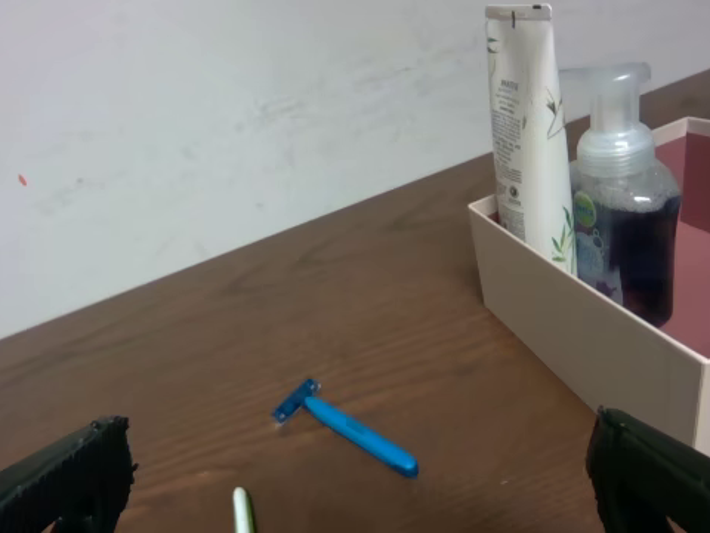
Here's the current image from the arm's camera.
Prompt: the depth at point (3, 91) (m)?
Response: 0.482

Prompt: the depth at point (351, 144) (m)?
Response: 0.601

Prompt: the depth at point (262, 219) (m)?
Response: 0.613

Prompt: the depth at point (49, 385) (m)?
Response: 0.467

